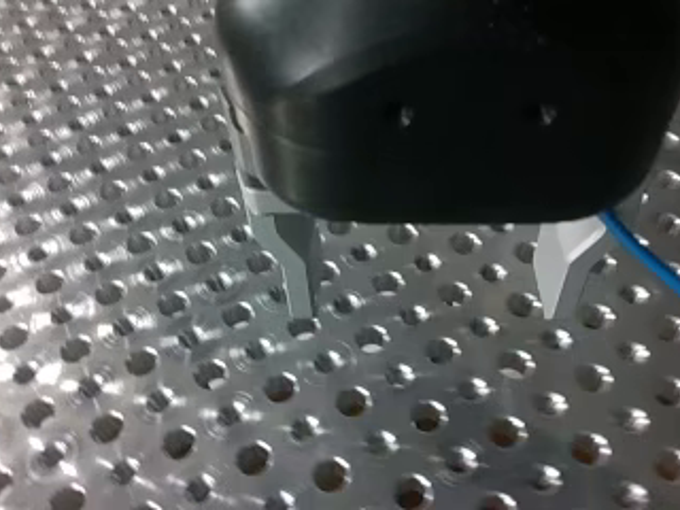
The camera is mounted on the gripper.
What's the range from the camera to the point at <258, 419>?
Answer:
Roughly 6.7 inches.
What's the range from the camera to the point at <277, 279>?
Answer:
Roughly 7.8 inches.
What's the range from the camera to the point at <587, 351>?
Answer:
Roughly 6.8 inches.
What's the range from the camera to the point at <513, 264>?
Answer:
Roughly 7.6 inches.
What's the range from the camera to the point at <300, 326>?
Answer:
Roughly 7.3 inches.
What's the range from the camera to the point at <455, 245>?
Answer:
Roughly 7.9 inches.
